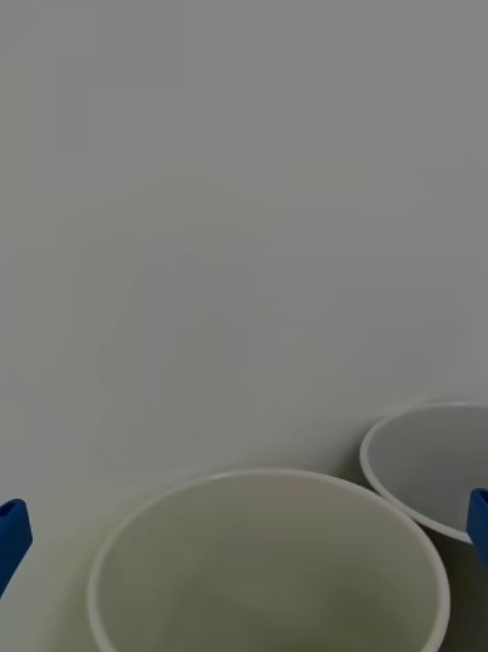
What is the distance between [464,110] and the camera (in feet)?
1.52

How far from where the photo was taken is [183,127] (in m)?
0.36

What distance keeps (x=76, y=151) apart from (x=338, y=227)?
194mm

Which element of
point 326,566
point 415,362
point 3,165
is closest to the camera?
point 3,165

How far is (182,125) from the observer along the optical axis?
359mm

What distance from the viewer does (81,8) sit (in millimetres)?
316

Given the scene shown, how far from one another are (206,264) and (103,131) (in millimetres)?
103

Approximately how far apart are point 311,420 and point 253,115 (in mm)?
233

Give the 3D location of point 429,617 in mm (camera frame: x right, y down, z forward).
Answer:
(103, 161, 315)

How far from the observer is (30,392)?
1.135 ft

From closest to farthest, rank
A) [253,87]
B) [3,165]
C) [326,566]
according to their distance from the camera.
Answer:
[3,165] → [253,87] → [326,566]

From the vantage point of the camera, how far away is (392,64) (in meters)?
0.42

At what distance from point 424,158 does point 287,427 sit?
0.774ft

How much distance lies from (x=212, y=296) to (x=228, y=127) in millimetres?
109

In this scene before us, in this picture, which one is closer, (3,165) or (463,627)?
(3,165)

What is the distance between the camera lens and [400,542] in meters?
0.38

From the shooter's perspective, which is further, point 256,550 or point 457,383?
point 457,383

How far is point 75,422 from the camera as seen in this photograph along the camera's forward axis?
1.197 feet

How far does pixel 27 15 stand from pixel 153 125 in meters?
0.08

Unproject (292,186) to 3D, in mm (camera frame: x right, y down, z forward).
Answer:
(34, -96, 407)

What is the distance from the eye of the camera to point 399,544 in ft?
1.24

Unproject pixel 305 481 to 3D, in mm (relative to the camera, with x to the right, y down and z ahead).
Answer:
(46, 117, 434)

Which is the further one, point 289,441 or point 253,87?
point 289,441
